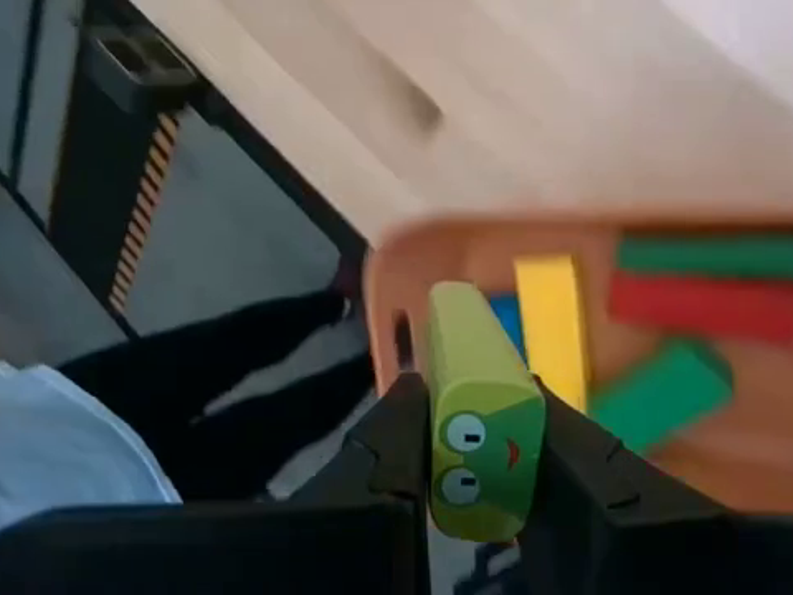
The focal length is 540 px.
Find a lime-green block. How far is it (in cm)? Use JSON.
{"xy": [473, 412], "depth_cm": 7.5}
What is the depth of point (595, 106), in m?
0.24
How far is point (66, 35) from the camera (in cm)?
177.1
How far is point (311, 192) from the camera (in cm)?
33.8
